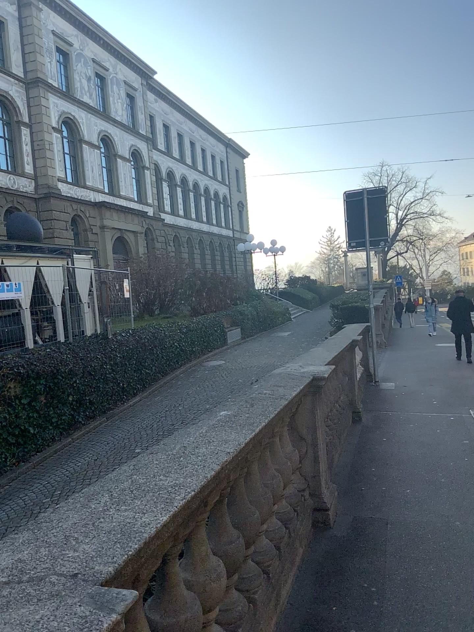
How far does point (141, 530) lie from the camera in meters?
1.21

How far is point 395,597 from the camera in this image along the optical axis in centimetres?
274

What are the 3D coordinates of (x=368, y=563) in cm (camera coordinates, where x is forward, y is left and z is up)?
(310, -78, -150)

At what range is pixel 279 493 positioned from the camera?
2.94 m

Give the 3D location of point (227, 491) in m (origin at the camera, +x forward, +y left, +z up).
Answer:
(2.24, 0.04, -0.78)

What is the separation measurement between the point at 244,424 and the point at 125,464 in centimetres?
62

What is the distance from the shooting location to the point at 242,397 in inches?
108

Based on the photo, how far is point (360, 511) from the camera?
383 cm

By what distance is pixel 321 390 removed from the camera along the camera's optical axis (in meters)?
3.80

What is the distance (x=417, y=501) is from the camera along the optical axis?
397 centimetres

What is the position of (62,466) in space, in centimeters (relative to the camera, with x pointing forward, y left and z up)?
(174, 58, -52)

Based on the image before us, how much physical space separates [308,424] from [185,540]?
1.78 metres

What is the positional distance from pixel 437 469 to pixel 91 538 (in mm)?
4155

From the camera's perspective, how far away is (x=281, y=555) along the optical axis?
112 inches

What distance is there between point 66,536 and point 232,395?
5.65 ft

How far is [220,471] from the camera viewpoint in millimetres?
1653
